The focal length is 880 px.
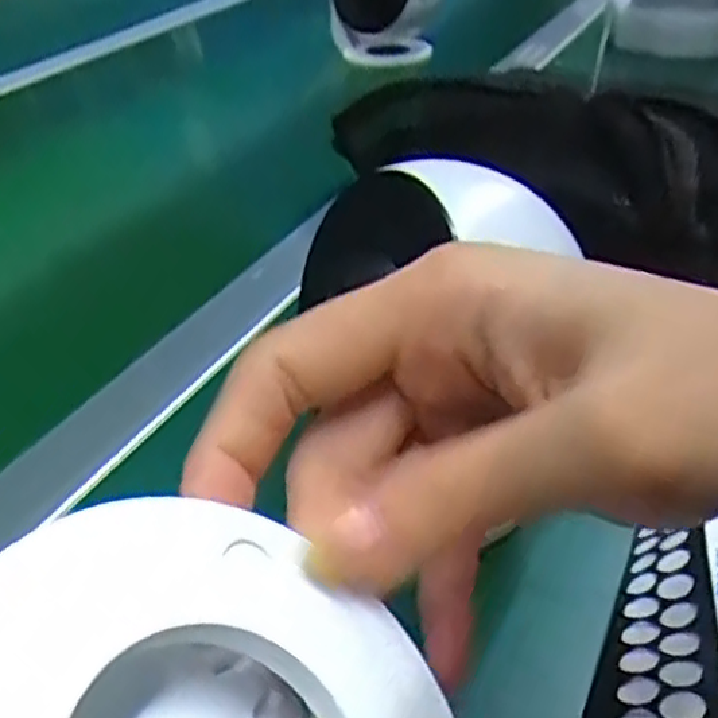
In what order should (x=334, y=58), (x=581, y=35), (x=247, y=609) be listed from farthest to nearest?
(x=334, y=58) → (x=581, y=35) → (x=247, y=609)

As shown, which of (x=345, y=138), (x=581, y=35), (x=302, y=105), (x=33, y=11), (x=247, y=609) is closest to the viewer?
(x=247, y=609)

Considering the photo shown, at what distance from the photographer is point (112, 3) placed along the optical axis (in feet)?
3.637

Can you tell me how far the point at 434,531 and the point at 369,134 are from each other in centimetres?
42.2

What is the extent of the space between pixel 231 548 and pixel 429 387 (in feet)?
0.148

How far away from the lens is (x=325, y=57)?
2.918 feet

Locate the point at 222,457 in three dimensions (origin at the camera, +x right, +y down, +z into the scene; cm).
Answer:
(-2.3, 1.6, 14.8)

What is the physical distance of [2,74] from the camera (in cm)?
122.6

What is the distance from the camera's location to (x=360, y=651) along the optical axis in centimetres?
14.1

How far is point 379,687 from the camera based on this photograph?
13.9 centimetres

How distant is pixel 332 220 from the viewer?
0.307 meters

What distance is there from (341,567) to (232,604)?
19mm

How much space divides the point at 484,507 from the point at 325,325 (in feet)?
0.135

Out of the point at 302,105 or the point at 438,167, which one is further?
the point at 302,105

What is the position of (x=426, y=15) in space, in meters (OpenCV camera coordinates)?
(0.060, -0.308, 0.786)

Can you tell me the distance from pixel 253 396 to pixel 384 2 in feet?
2.312

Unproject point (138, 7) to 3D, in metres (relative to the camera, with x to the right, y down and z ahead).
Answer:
(-0.279, -0.444, 1.099)

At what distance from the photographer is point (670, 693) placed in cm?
20.4

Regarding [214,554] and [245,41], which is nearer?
[214,554]

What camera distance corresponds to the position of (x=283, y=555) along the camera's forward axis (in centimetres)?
14.2

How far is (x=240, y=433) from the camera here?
149 millimetres

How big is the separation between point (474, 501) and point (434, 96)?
43.8 cm

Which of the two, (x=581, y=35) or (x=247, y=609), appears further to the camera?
(x=581, y=35)
